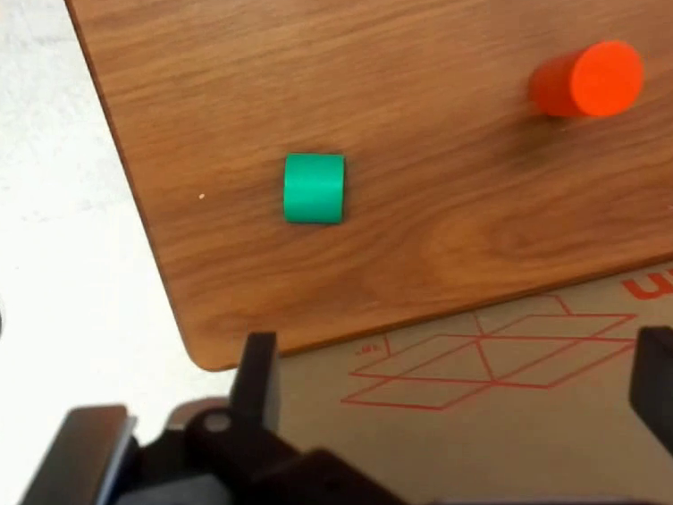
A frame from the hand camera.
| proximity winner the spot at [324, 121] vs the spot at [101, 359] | The spot at [324, 121] |
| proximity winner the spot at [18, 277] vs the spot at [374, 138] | The spot at [374, 138] |
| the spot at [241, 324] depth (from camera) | 36.1 centimeters |
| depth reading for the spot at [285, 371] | 34.1 centimeters |
